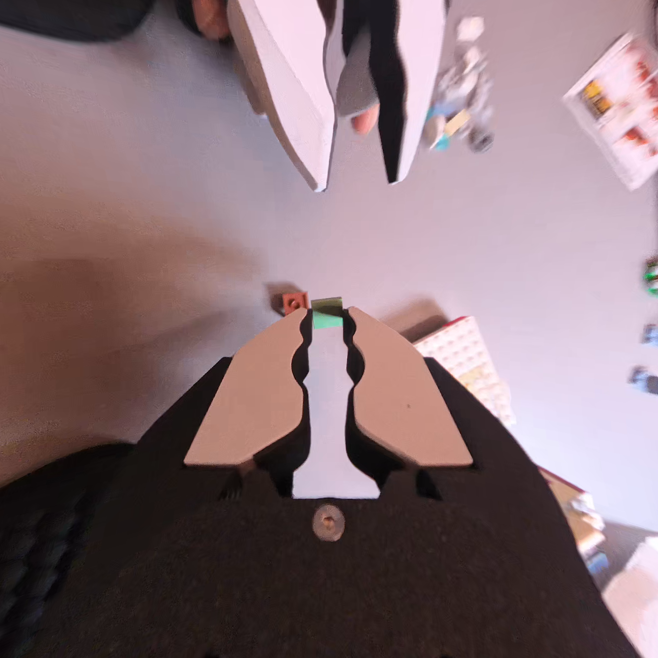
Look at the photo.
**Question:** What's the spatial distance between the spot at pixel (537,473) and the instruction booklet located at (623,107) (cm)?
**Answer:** around 33.1 cm

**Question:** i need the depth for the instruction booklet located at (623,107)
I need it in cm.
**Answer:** around 22.5 cm

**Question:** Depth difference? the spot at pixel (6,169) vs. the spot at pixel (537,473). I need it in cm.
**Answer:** around 9.5 cm

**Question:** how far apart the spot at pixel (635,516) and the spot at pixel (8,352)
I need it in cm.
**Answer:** around 47.7 cm

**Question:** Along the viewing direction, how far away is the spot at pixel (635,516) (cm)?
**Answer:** around 23.7 cm

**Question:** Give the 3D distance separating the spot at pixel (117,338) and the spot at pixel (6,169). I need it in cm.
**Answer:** around 11.1 cm

